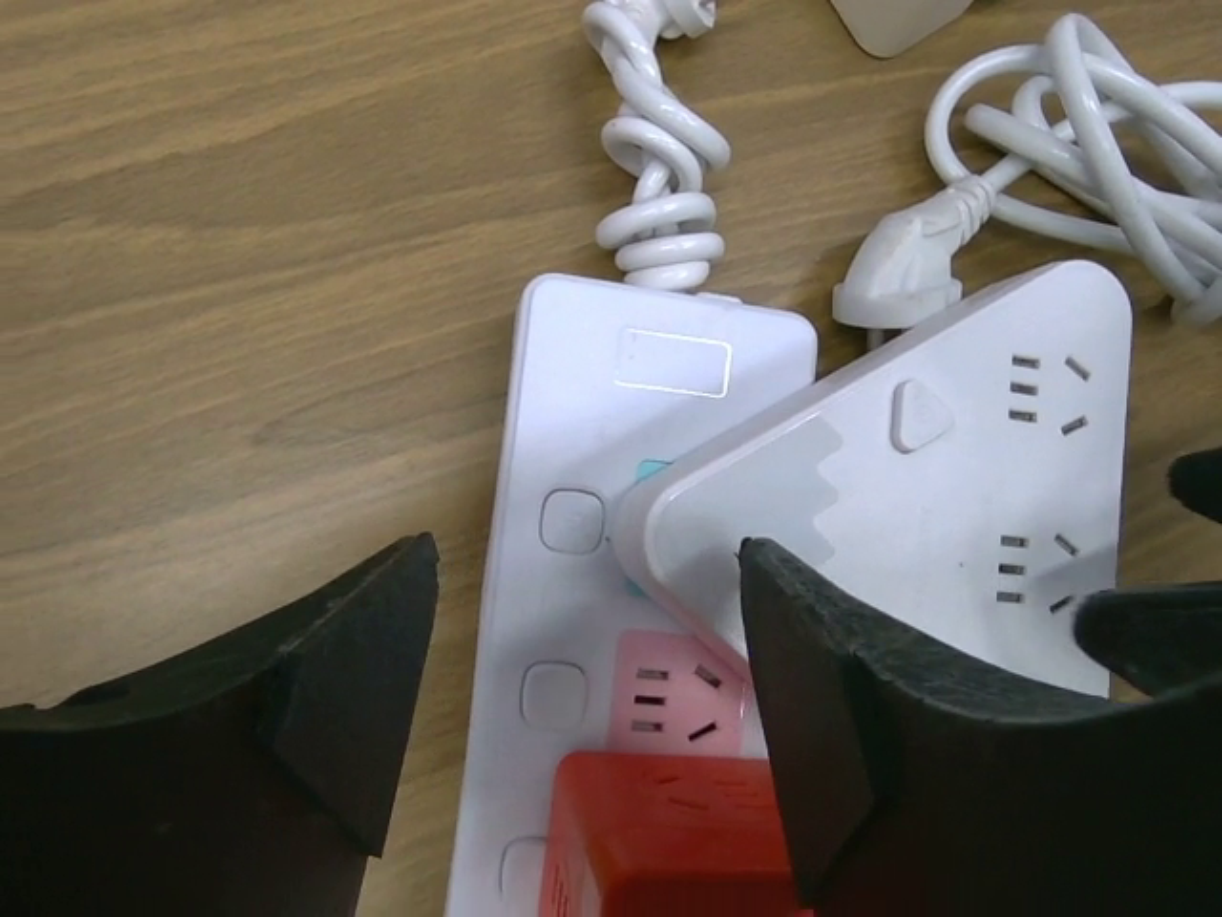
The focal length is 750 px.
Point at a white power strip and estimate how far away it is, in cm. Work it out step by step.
Pixel: (944, 476)
Opposite edges: (684, 457), (1121, 479)
Size in pixels = √((1121 - 684)² + (479 - 457)²) = 438 px
Real size ≈ 10.3 cm
Depth = focal length · real size / size in pixels = 750 · 10.3 / 438 = 17.6 cm
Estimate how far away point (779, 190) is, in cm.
22.7
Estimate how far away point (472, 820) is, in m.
0.173
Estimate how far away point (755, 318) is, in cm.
19.1
